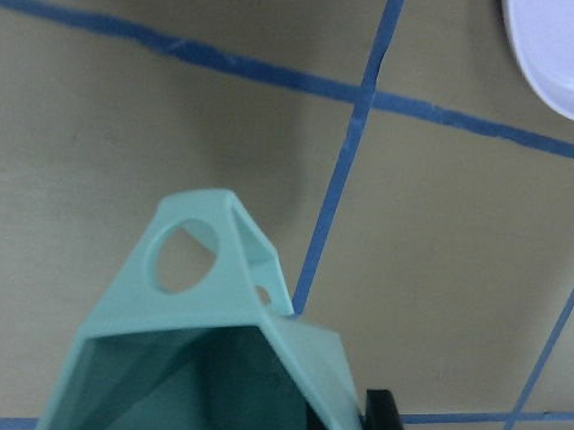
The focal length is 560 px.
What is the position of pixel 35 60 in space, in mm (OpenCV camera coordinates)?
(-114, -70, 258)

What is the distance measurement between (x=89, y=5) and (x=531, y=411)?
18.88 inches

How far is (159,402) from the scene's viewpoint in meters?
0.188

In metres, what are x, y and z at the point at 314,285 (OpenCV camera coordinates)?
(0.018, 0.046, 0.362)

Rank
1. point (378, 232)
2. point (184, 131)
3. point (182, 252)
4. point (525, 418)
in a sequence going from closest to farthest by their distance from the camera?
point (184, 131) < point (182, 252) < point (378, 232) < point (525, 418)

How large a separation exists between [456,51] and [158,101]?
0.172 m

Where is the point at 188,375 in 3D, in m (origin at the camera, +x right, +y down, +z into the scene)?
(-0.037, 0.061, 0.212)

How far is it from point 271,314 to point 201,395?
10.2 centimetres

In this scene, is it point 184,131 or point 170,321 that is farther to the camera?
point 184,131

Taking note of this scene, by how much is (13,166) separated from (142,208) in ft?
0.212

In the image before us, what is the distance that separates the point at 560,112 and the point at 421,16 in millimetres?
104

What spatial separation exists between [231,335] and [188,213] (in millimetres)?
103

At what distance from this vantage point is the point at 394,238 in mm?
367

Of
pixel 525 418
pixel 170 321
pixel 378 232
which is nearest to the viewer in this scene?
pixel 170 321

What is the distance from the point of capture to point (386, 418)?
13.7cm

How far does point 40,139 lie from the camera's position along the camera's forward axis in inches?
10.77

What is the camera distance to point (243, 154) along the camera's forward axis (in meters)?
0.309

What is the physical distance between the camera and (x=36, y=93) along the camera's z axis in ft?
0.867

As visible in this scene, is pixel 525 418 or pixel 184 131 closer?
pixel 184 131

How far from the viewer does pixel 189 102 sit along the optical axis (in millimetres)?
288

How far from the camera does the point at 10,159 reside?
0.894 ft

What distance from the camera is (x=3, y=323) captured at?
30.7cm

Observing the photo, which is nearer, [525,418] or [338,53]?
[338,53]
